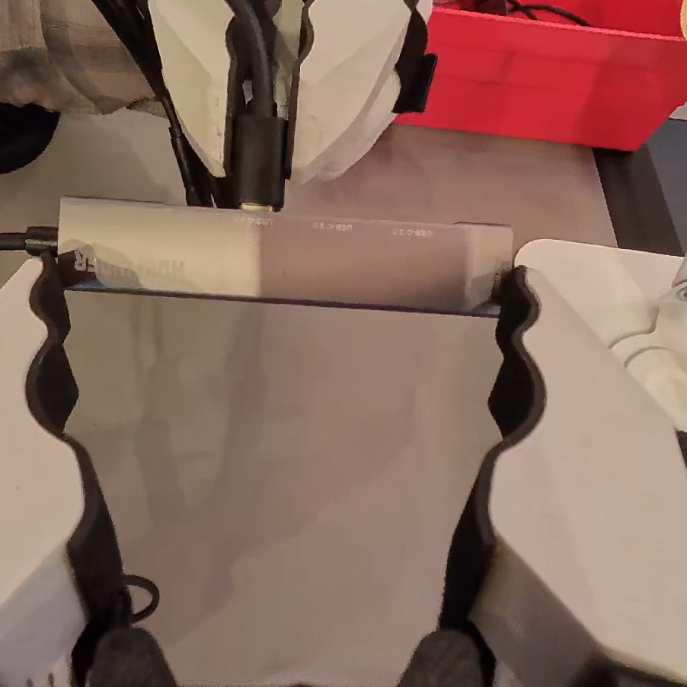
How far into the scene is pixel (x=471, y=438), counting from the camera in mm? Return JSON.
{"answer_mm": 356}
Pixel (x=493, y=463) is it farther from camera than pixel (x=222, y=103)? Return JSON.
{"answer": false}
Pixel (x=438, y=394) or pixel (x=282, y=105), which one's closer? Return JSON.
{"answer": "pixel (x=282, y=105)"}
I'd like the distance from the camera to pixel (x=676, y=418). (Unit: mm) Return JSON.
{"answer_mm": 371}
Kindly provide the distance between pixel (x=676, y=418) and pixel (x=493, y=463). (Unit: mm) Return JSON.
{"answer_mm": 334}
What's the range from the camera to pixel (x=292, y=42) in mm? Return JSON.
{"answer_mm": 204}
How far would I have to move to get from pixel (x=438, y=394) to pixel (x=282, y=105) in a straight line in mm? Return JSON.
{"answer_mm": 207}
